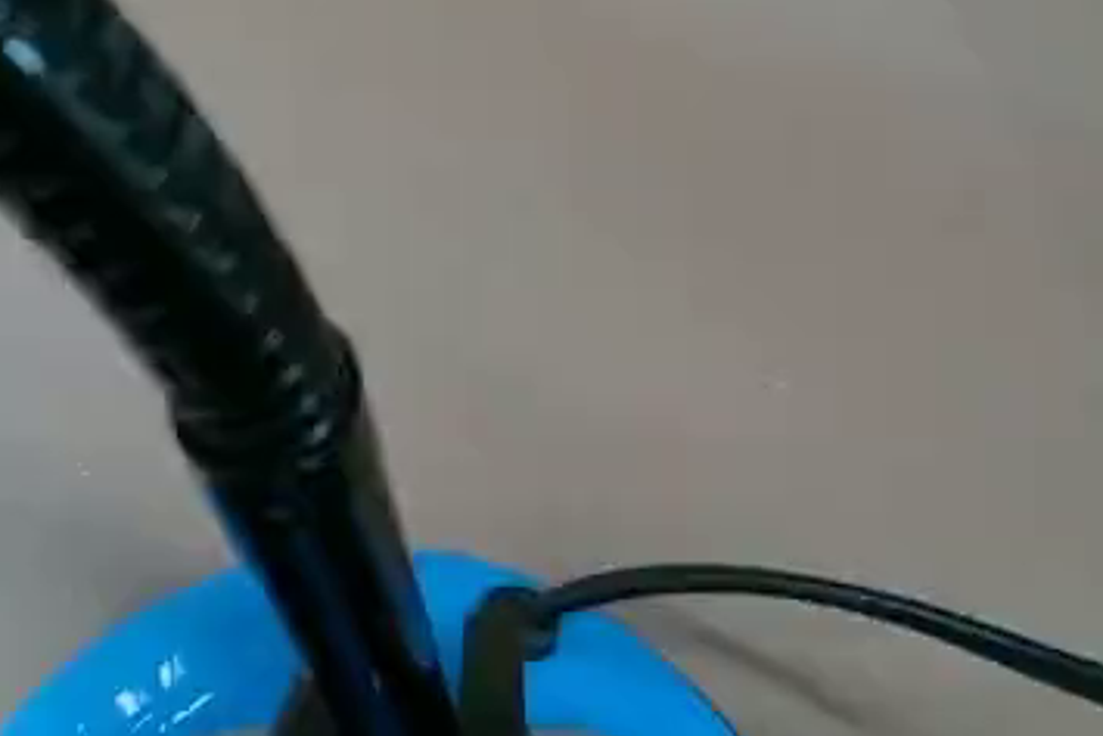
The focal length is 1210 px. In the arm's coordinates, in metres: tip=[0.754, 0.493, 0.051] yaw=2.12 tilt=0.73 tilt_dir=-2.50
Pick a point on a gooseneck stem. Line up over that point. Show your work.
Gooseneck stem: at (26, 54)
Where the gripper would land: (425, 665)
Gap right in the image ≈ 0.000 m
Gap up in the image ≈ -0.008 m, after correcting for the viewing angle (in raw pixels, the point is above the landing spot)
Image right, in the arm's axes = (cos(yaw), sin(yaw)) = (cos(2.12), sin(2.12)) = (-0.522, 0.853)
Image up, in the arm's axes = (-sin(yaw), cos(yaw)) = (-0.853, -0.522)
Move = gap right × image right + gap up × image up = 0.000 × (-0.522, 0.853) + (-0.008) × (-0.853, -0.522) = (0.007, 0.004) m
Target = tip + move = (0.754, 0.493) + (0.007, 0.004) = (0.761, 0.497) m
Distance to move = √(0.007² + 0.004²) = 0.008 m
Lined up before moving (within 0.02 m)? 0.008 < 0.02, so yes
